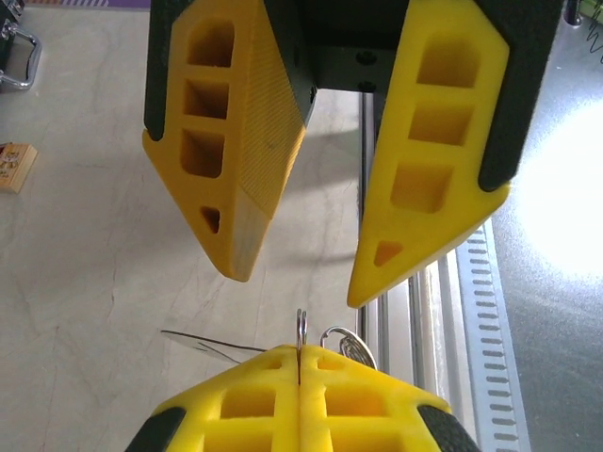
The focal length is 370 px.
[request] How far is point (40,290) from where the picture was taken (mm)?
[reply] 361
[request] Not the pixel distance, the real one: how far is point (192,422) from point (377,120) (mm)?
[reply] 443
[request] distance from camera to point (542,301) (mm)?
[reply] 349
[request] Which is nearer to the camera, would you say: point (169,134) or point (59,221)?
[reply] point (169,134)
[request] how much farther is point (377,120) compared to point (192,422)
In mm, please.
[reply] 395
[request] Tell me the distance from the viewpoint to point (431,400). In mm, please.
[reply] 66
